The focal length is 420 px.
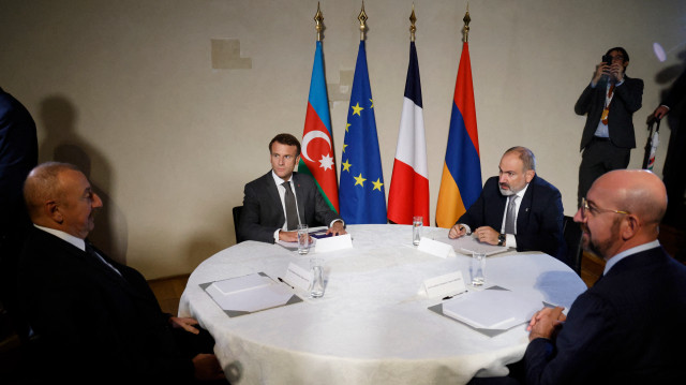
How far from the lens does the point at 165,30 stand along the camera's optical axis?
3527 millimetres

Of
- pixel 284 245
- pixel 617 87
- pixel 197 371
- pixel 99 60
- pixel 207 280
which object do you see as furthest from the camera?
pixel 617 87

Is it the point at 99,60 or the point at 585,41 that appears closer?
the point at 99,60

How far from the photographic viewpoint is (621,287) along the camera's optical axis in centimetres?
113

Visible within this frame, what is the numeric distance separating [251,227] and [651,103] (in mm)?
5035

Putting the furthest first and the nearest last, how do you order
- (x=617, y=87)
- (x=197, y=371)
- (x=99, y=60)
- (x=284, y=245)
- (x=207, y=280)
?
(x=617, y=87) > (x=99, y=60) > (x=284, y=245) > (x=207, y=280) > (x=197, y=371)

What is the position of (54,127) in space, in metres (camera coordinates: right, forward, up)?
(-2.27, 3.31, 0.51)

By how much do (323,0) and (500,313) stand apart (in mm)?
3396

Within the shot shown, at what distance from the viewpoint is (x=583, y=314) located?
1.14 m

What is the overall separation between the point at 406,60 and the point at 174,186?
8.42 ft

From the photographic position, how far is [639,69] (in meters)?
4.89

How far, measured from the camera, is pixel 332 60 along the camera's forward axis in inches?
160

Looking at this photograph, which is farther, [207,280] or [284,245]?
[284,245]

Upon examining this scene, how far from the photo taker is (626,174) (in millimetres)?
1270

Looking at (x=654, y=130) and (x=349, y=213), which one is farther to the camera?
(x=654, y=130)

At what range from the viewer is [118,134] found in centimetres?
351

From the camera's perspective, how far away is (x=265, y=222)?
2766 millimetres

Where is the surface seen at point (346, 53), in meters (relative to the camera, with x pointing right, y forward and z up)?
(0.04, 4.10, 1.36)

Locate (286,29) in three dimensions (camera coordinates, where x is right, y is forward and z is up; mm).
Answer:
(-515, 3855, 1492)

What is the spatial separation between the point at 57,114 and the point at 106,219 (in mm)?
914

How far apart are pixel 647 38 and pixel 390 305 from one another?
17.1 feet

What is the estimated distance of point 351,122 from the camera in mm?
3936

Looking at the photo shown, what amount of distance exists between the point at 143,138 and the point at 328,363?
305 centimetres
